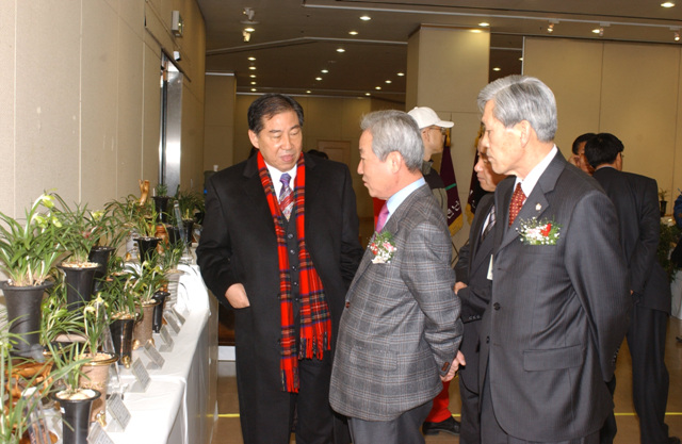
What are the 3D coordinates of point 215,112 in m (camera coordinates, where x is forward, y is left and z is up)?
(16.69, 3.14, 2.75)

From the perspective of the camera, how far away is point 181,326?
3.00 metres

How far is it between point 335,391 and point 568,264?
0.90 metres

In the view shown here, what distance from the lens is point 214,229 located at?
2.72 m

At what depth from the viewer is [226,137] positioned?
1695cm

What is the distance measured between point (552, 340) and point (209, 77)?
51.0ft

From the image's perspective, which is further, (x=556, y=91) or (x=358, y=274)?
(x=556, y=91)

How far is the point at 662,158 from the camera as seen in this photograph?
10531 millimetres

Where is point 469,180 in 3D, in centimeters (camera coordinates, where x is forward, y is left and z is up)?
(1005, -194, 63)

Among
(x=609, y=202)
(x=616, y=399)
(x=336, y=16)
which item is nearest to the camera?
(x=609, y=202)

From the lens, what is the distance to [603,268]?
1.94m

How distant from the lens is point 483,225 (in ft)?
9.25

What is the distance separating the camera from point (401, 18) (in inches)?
381

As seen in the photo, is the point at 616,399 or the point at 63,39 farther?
the point at 616,399

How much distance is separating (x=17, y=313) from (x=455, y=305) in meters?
1.27

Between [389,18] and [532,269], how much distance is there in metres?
8.27

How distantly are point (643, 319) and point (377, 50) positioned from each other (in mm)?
9467

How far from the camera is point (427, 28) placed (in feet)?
32.7

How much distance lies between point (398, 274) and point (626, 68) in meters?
9.72

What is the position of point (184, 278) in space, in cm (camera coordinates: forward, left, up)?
(352, 83, -30)

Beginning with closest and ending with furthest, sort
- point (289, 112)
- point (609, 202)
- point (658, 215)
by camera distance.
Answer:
point (609, 202) < point (289, 112) < point (658, 215)

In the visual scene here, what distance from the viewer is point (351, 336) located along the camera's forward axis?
7.38ft

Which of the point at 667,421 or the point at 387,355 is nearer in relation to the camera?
the point at 387,355
